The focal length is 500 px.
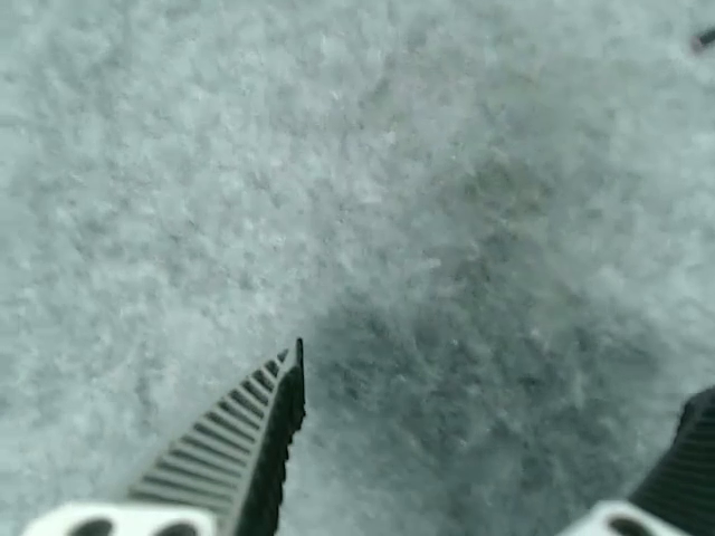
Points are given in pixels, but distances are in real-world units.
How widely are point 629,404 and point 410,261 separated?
0.236 ft

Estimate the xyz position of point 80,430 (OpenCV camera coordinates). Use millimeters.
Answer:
(-80, 47, 147)

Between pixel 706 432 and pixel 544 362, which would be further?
pixel 544 362

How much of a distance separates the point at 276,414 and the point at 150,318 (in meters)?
0.07

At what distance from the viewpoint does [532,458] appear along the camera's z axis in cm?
13.8

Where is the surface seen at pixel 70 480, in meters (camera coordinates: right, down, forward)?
(-0.081, 0.061, 0.144)

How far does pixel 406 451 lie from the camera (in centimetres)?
14.0

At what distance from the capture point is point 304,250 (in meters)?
0.15

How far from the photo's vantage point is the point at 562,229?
0.15 meters

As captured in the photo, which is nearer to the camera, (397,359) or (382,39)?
(397,359)

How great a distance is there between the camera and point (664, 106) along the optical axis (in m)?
0.16

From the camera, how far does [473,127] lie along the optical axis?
15.9 cm

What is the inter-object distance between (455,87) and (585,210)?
0.06 meters

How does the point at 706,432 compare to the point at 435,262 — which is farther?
the point at 435,262

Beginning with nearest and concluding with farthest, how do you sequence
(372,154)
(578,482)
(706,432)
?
(706,432) → (578,482) → (372,154)

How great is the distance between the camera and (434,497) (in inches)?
5.39

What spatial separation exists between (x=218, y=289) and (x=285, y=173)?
4.2 centimetres

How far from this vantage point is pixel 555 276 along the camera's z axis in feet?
0.48

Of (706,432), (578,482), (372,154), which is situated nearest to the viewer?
(706,432)

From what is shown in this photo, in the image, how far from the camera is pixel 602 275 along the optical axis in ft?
0.48

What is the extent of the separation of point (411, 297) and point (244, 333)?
2.01 inches

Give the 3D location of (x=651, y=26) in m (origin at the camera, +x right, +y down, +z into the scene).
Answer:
(0.095, -0.078, 0.162)

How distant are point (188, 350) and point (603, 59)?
158mm
